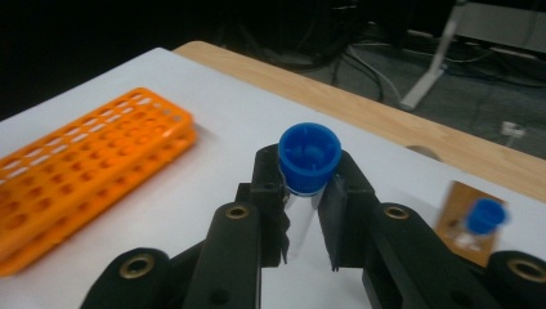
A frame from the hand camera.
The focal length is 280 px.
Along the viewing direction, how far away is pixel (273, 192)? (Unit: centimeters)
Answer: 7.4 centimeters.
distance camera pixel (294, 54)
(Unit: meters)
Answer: 1.629 meters.
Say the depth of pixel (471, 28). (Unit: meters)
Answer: 1.335 meters.
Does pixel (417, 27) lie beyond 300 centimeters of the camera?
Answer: No.
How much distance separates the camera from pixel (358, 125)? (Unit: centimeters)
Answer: 42.2 centimeters.
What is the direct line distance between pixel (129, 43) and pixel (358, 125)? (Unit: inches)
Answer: 41.4 inches.
